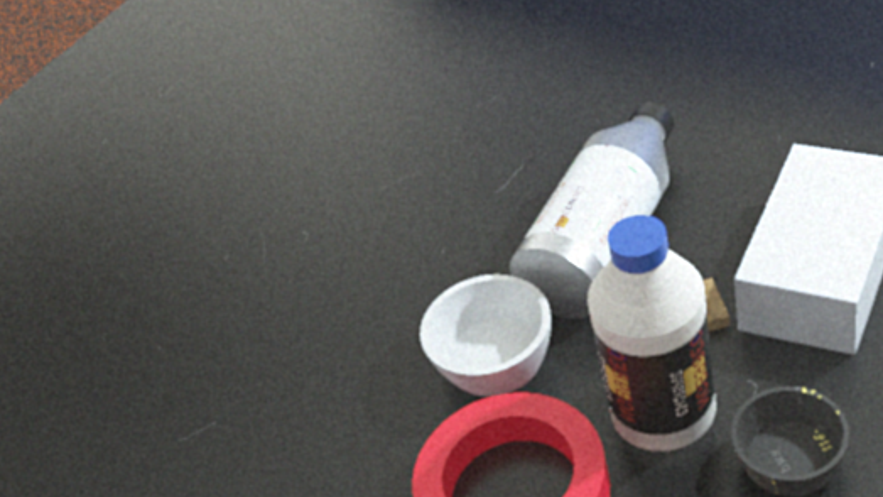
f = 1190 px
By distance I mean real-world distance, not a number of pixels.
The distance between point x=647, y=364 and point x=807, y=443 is 112 millimetres.
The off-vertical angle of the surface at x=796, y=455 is 90°.
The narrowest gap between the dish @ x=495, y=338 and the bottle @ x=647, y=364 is 43 millimetres.
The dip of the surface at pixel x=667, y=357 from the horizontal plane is 90°.
